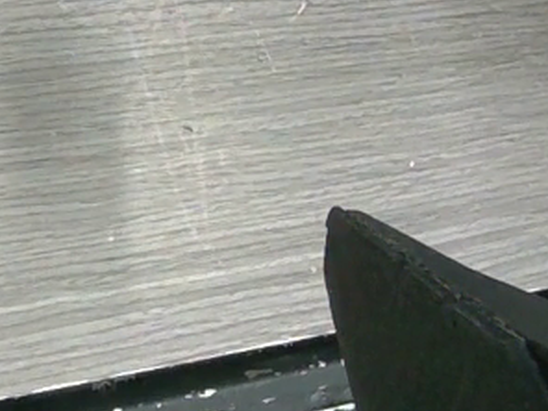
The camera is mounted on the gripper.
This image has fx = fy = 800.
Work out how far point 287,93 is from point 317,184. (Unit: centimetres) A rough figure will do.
~3 centimetres
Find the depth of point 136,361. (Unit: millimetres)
~267 millimetres
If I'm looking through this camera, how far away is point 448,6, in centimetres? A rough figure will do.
~30 centimetres
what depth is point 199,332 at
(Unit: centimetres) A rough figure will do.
~28 centimetres
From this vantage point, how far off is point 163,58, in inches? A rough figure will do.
~10 inches
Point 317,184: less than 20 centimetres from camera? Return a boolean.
False
